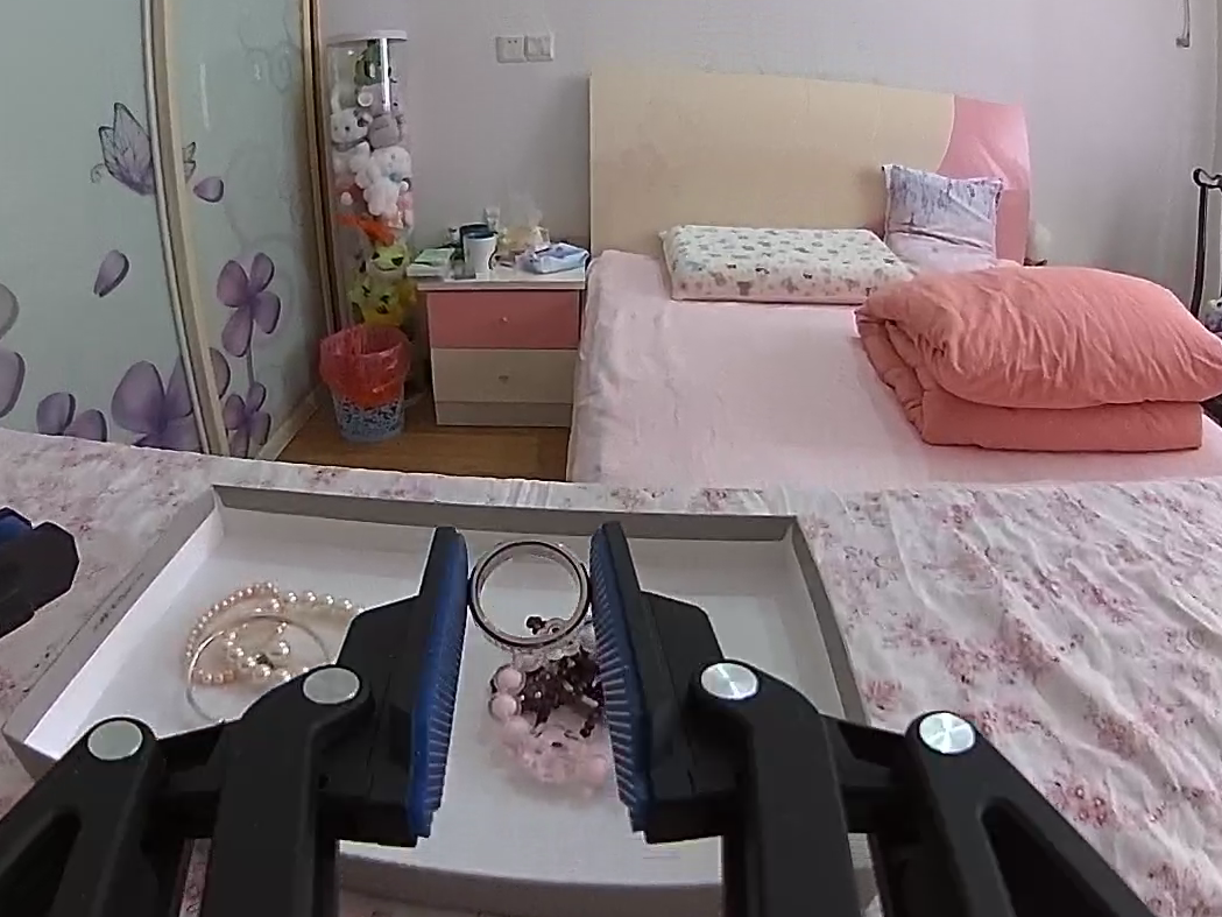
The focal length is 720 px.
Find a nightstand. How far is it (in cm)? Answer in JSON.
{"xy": [502, 338], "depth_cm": 201.7}
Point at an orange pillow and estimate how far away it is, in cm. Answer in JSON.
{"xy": [1019, 338], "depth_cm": 97.3}
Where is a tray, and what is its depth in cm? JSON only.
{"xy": [521, 848], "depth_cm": 21.1}
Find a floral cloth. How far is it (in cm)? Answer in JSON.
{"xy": [708, 259], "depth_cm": 178.7}
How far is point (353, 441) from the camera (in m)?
2.059
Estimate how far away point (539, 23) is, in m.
2.030
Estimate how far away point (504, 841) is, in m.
0.214
